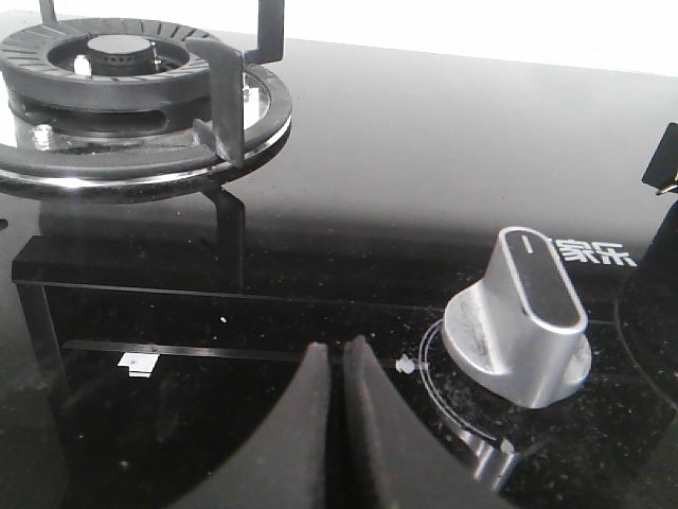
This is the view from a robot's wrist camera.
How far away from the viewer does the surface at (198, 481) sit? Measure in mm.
133 millimetres
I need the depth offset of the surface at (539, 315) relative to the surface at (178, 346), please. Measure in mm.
-36 millimetres
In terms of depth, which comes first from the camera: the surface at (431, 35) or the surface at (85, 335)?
The surface at (85, 335)
